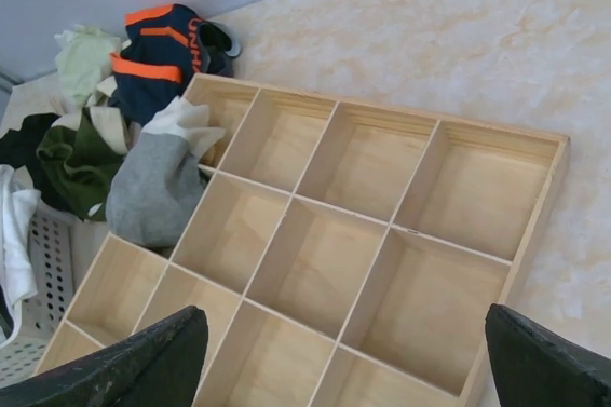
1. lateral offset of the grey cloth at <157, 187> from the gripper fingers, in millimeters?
From here, 205 millimeters to the left.
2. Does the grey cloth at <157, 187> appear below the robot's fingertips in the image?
No.
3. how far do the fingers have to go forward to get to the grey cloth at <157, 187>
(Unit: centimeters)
Something like 28.2 centimeters.
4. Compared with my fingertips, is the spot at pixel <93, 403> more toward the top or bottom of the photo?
The spot at pixel <93, 403> is nearer the bottom of the photo than the fingertips.
